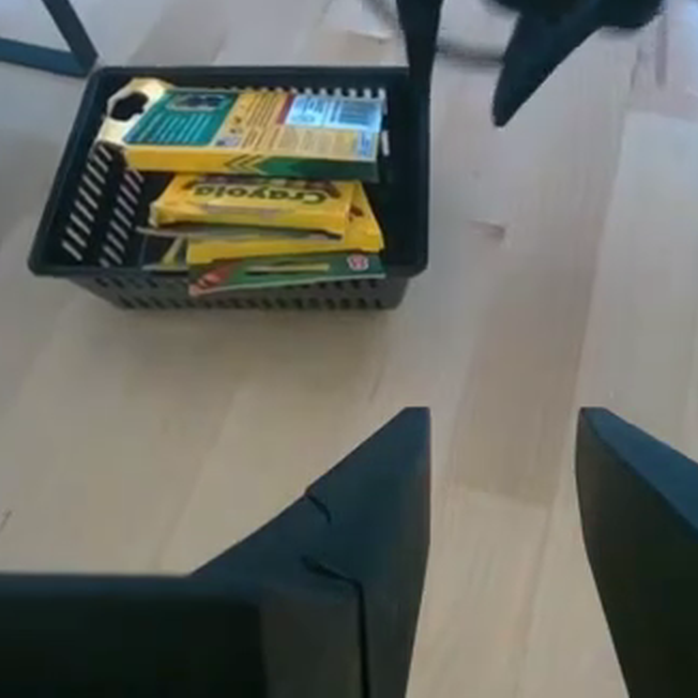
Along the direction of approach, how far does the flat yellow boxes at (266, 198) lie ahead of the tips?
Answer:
6.4 inches
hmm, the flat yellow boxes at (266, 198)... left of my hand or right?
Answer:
left
